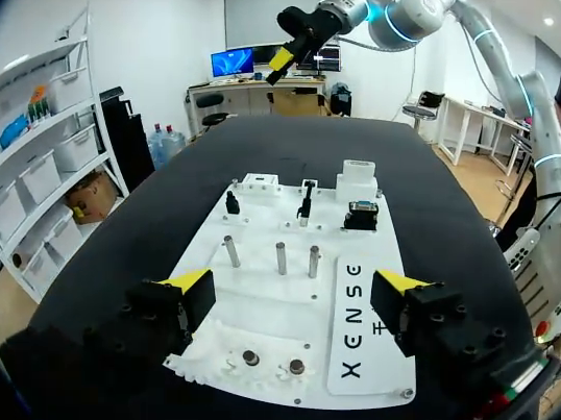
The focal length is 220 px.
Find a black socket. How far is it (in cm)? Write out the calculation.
Pixel: (362, 215)
Edge pixels: (346, 214), (377, 216)
Span in pixels = √((377 - 346)² + (216 - 214)²) = 31 px
Actual span ≈ 3.6 cm
Distance = focal length · actual span / span in pixels = 220 · 3.6 / 31 = 25.5 cm
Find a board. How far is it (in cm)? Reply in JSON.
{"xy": [365, 355], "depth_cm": 13.3}
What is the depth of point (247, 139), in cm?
57.9
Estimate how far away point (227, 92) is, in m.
2.627
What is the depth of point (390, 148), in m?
0.516
